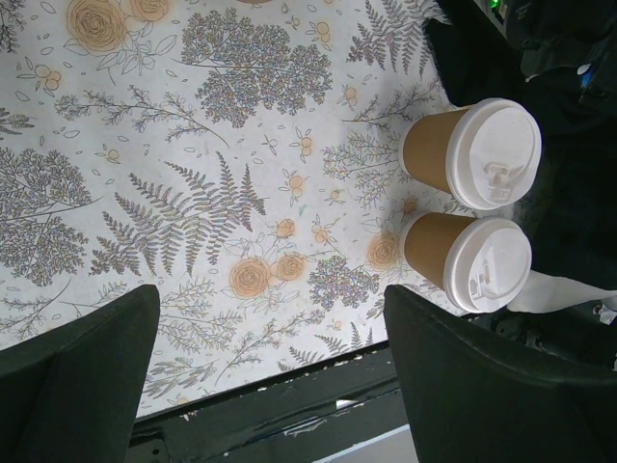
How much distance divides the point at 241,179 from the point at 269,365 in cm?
19.3

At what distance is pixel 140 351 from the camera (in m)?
0.124

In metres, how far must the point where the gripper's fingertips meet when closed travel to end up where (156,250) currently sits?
0.227

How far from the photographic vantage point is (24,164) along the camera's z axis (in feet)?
0.944

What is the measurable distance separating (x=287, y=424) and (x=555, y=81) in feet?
1.404

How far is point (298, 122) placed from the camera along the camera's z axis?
36.8cm

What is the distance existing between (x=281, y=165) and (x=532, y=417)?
1.060 ft

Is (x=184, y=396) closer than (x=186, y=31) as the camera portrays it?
No

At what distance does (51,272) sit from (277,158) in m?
0.208

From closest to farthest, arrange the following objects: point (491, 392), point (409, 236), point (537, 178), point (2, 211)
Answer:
point (491, 392) → point (2, 211) → point (409, 236) → point (537, 178)

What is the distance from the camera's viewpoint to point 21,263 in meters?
0.303

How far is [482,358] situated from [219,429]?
0.396m

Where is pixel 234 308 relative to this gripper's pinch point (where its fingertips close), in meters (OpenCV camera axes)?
(-0.058, 0.052, 0.240)

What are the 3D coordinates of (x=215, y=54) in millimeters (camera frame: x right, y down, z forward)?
(-74, -141, 325)

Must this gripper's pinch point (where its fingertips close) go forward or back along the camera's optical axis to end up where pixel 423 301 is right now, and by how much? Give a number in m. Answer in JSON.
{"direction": "back", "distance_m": 0.026}

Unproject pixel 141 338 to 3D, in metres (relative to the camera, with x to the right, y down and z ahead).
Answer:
(-0.053, 0.033, 0.126)

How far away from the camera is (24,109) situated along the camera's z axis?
0.280 m

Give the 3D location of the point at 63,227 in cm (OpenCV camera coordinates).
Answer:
(-19.1, -0.3, 30.9)

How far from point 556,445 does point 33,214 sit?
343 mm

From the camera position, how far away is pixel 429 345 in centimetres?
10.9

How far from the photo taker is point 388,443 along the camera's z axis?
52.1 cm

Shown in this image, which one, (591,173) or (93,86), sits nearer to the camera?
(93,86)

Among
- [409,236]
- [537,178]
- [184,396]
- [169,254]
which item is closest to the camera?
[169,254]

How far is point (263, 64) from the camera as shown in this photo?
34.3 centimetres

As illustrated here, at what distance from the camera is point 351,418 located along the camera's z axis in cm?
48.3

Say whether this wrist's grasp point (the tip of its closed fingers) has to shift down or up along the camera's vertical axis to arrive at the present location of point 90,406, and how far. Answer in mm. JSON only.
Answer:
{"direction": "down", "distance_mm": 20}

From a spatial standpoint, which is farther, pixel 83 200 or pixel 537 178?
pixel 537 178
